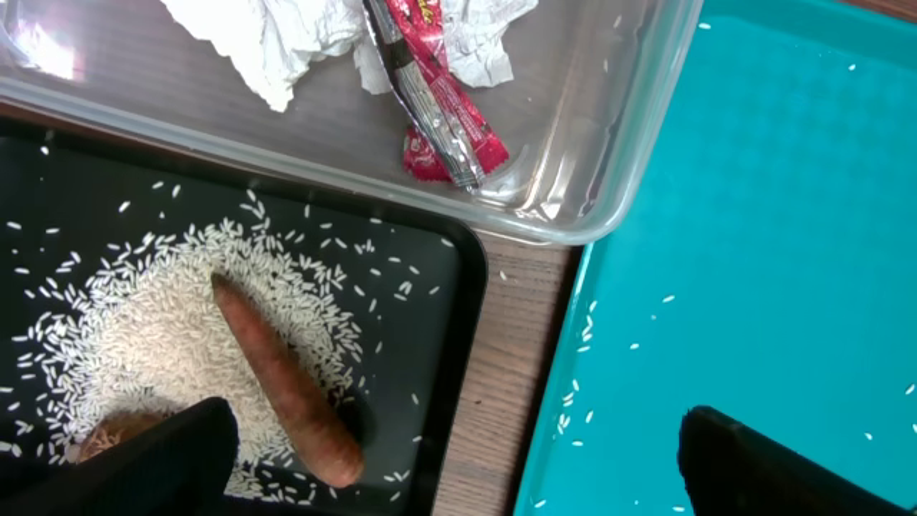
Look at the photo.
Tell me if the small orange-brown stick at pixel (288,387) would slide into a 0.01 m opening without touching the sides.
(1) No
(2) Yes
1
For the small orange-brown stick at pixel (288,387) and the crumpled white paper napkin at pixel (288,36), whose distance to the camera is larger?
(1) the small orange-brown stick
(2) the crumpled white paper napkin
1
Report the longest visible dimension of the small orange-brown stick at pixel (288,387).
(1) 0.063 m
(2) 0.124 m
(3) 0.032 m
2
i need the depth for the red-and-white wrapper at pixel (469,121)
(1) 0.127 m
(2) 0.215 m
2
